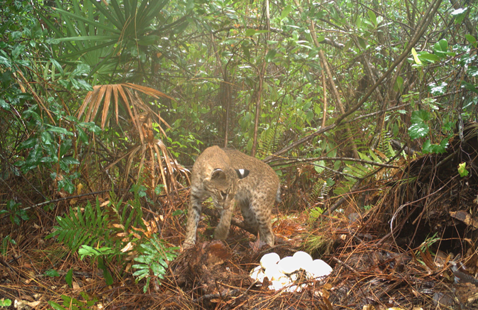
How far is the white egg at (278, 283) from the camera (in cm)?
308.4
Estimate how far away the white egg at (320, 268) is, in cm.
317.0
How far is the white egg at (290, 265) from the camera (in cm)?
316.4
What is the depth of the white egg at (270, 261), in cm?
333.2
